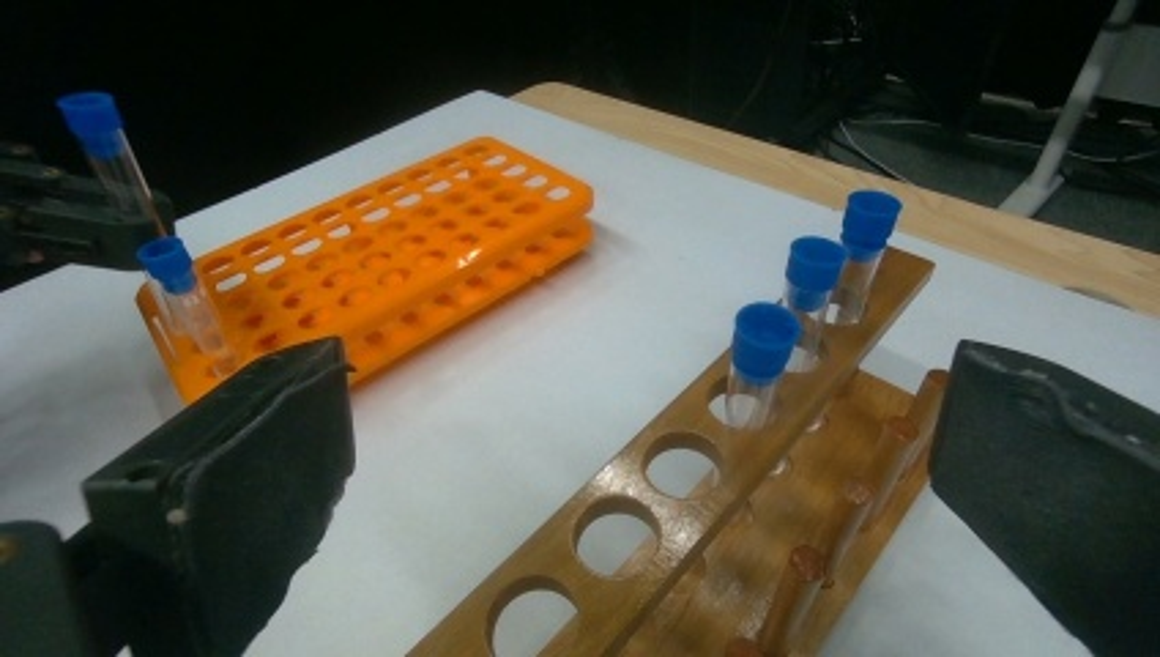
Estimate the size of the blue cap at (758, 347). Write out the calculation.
Physical size ≈ 2.0 cm
Opposite edges: (747, 376), (775, 305)
Apparent size = √((775 − 747)² + (376 − 305)²) = 76 px
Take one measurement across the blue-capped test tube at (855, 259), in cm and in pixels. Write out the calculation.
Physical size ≈ 4.6 cm
Opposite edges: (835, 322), (878, 192)
Apparent size = √((878 − 835)² + (322 − 192)²) = 137 px
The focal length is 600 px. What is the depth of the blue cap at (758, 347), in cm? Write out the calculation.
Depth = focal length × physical size / apparent size = 600 × 2.0 / 76 = 15.8 cm
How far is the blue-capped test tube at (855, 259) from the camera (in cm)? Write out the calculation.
Depth = focal length × physical size / apparent size = 600 × 4.6 / 137 = 20.1 cm
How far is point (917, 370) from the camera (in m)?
0.30
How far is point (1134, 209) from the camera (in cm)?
141.1
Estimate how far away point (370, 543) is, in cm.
25.6
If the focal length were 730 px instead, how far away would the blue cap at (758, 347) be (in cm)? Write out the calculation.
Depth = focal length × physical size / apparent size = 730 × 2.0 / 76 = 19.2 cm
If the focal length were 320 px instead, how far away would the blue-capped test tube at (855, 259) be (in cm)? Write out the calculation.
Depth = focal length × physical size / apparent size = 320 × 4.6 / 137 = 10.7 cm
